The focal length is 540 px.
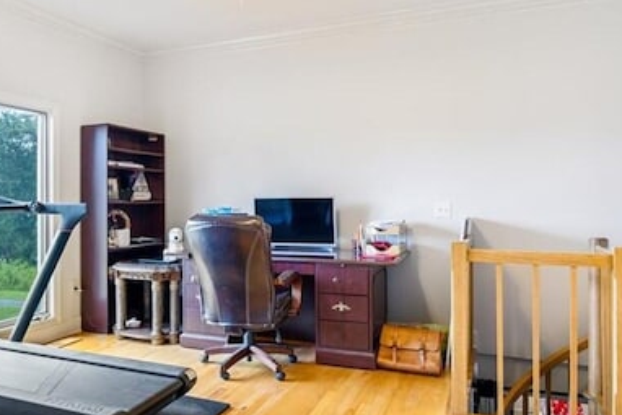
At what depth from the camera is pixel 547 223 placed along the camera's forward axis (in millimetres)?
4221

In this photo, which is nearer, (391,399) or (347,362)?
(391,399)

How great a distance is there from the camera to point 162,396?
2618mm

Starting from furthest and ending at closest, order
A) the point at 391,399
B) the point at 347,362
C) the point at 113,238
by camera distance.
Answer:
the point at 113,238 > the point at 347,362 > the point at 391,399

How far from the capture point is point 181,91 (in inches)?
203

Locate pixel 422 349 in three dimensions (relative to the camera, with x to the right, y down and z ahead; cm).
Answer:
(73, 96, 379)

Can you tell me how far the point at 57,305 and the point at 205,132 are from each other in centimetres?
205

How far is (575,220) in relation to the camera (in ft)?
13.7

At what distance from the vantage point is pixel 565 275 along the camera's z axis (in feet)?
13.8

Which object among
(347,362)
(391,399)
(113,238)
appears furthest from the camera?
(113,238)

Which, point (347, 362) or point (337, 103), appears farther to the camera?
point (337, 103)

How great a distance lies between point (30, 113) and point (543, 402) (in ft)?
14.7

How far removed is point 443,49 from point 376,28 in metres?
0.56

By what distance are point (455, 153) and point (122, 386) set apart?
3.02 meters

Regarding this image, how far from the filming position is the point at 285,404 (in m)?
3.12

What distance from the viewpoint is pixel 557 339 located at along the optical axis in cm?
424

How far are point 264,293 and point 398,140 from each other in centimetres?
180

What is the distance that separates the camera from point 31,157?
4.09 metres

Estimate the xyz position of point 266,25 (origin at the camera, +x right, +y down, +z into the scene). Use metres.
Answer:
(-0.39, -1.54, 4.59)

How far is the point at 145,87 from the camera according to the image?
209 inches

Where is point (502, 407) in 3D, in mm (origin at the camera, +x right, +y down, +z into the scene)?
(1010, 1079, 3074)

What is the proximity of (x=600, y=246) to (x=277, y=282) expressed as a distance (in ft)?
6.48

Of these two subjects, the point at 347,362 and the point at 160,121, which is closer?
the point at 347,362
